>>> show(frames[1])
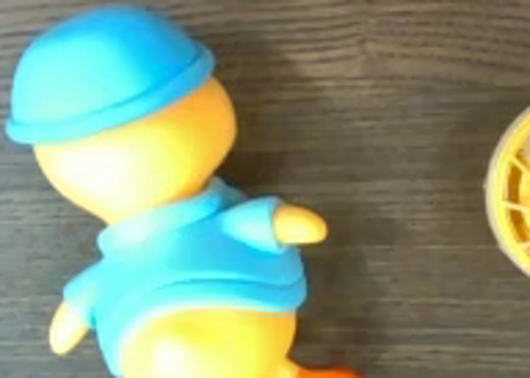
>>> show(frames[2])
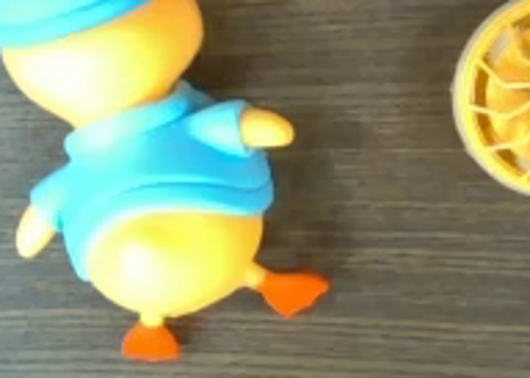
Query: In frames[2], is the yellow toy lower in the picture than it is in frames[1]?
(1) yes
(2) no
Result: 2
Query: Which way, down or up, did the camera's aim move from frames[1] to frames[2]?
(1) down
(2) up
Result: 1
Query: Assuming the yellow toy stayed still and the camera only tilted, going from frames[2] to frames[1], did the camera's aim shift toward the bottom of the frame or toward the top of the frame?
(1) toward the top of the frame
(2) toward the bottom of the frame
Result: 1
